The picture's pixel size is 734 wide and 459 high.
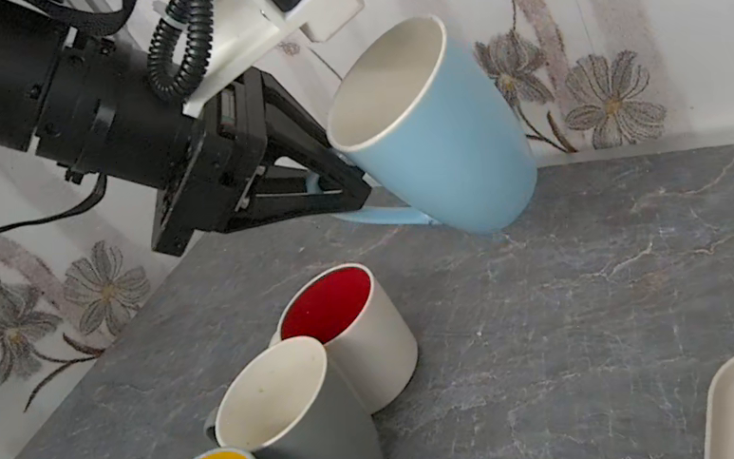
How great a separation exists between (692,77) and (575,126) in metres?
0.129

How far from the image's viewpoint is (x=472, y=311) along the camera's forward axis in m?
0.543

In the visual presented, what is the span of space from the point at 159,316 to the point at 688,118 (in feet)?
2.100

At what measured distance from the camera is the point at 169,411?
68.3 cm

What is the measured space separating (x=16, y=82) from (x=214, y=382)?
1.431 ft

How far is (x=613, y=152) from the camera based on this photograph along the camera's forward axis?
23.75 inches

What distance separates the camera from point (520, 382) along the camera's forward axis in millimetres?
464

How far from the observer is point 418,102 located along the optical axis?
30.7 cm

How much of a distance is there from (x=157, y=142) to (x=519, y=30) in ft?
1.343

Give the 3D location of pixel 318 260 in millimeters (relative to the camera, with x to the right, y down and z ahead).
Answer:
(-46, 29, 731)

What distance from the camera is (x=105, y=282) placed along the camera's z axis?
0.897 metres

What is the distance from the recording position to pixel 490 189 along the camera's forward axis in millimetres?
338

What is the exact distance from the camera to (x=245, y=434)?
1.485ft

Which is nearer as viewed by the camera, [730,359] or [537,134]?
[730,359]

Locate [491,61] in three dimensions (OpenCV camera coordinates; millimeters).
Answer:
(132, -164, 642)

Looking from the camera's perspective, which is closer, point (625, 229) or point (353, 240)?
point (625, 229)

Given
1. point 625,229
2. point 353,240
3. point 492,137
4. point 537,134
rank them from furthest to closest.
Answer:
point 353,240
point 537,134
point 625,229
point 492,137

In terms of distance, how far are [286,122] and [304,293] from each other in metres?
0.236

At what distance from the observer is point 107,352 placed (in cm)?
84.3

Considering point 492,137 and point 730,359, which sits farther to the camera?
point 730,359

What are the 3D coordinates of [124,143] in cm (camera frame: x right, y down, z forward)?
(-10.4, -3.8, 30.4)

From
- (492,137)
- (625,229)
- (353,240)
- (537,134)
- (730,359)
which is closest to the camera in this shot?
(492,137)

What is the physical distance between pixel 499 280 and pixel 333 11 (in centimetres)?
32.2
